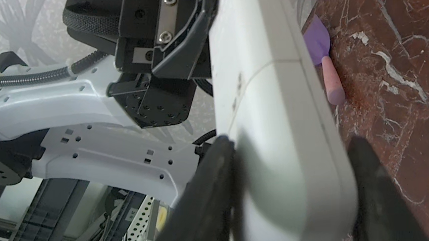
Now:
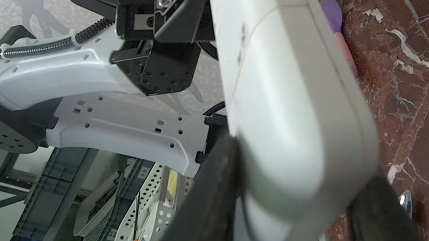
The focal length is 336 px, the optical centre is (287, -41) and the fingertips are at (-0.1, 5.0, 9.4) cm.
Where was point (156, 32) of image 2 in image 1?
[154, 67]
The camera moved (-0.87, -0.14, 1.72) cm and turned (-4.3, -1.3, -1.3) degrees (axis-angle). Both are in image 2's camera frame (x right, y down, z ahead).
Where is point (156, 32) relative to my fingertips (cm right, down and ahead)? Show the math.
In image 1: (154, 67)
Lens distortion: small
Without the rotation = (154, 67) rotated by (4.3, 1.3, 1.3) degrees = (163, 36)
Shift in x = 163 - 156 = 7 px, too small to triangulate
Depth by eye ≈ 18.2 cm
Right of the camera ≈ -7.1 cm
Down from the camera ≈ 3.7 cm
From the fingertips = (right, down, depth) - fingertips = (-7.1, 3.7, 18.2) - (-0.1, 5.0, 9.4) = (-7.0, -1.3, 8.8) cm
Would closing now pinch that exact spot? no
